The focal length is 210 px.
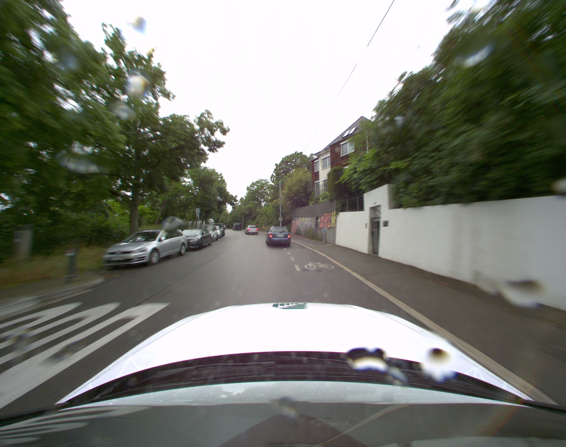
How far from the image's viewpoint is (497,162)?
171 inches

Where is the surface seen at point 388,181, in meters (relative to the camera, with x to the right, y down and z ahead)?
(5.10, -2.05, 10.68)

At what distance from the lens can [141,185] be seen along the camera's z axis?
38.5 ft

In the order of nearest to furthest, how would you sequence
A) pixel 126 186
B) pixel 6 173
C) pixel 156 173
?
1. pixel 6 173
2. pixel 156 173
3. pixel 126 186

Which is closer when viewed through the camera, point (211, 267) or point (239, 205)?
point (211, 267)

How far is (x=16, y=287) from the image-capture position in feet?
17.6

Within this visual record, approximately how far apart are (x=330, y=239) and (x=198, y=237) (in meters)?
9.38

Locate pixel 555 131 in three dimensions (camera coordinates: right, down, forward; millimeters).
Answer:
(4249, -1425, 3352)

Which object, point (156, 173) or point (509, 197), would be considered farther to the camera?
point (156, 173)

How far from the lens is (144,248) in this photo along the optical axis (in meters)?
8.41

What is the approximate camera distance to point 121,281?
599 centimetres

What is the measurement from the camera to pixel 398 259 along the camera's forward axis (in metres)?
7.87

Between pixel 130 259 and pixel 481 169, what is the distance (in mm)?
11147

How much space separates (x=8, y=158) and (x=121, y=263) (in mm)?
4745

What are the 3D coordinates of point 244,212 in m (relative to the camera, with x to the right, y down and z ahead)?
(-13.59, -3.10, 67.12)

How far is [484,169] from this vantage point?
5.27 m

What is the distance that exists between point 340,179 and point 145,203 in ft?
47.1

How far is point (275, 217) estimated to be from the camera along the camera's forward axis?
3797cm

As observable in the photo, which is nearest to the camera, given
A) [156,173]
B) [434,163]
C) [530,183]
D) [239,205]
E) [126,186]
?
[530,183]

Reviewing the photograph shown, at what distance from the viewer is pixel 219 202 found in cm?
3459

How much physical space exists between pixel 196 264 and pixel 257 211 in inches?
1894

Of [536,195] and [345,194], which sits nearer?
[536,195]

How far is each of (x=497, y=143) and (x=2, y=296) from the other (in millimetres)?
10847
